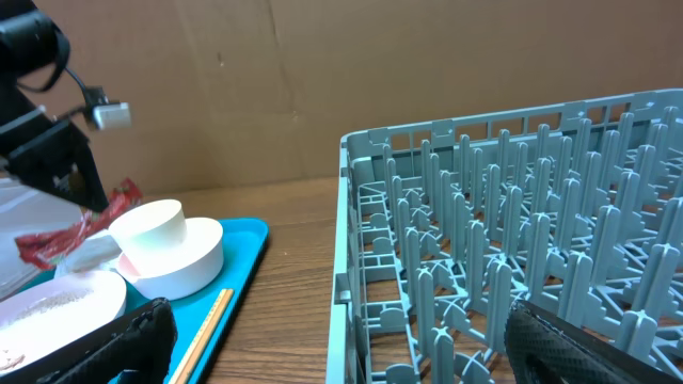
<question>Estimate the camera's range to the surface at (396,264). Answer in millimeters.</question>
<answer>Approx. 366 mm.</answer>
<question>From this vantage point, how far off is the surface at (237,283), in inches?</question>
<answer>Approx. 15.5 in.</answer>
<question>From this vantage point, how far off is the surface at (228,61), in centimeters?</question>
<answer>Approx. 56.0 cm.</answer>
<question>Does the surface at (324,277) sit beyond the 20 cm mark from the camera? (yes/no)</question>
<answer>Yes.</answer>
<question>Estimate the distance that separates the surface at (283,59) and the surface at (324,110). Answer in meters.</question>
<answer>Approx. 0.105 m.</answer>
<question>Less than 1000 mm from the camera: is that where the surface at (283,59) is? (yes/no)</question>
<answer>Yes.</answer>
